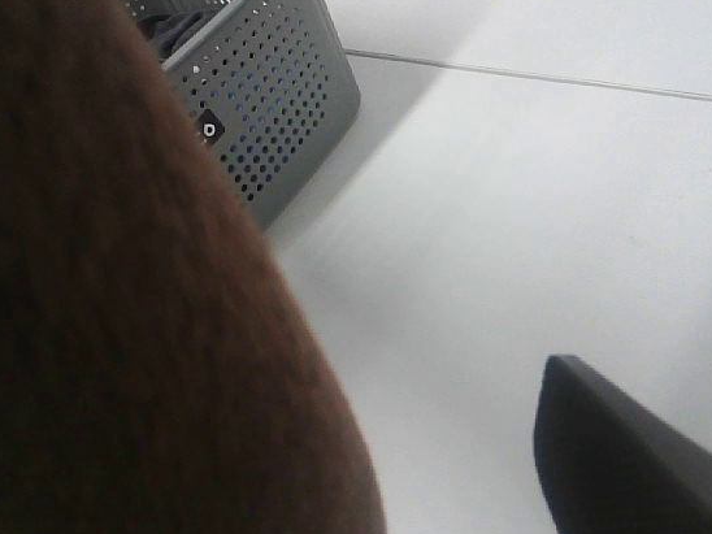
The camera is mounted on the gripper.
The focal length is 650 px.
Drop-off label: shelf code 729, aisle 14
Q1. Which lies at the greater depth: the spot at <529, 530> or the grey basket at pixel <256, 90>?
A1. grey basket at pixel <256, 90>

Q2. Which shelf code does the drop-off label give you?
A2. The label gives shelf code 729.

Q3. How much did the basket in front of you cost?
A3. Can't tell from the photo

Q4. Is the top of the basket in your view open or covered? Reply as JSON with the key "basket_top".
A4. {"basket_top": "open"}

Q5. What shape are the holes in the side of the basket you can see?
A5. Small and round

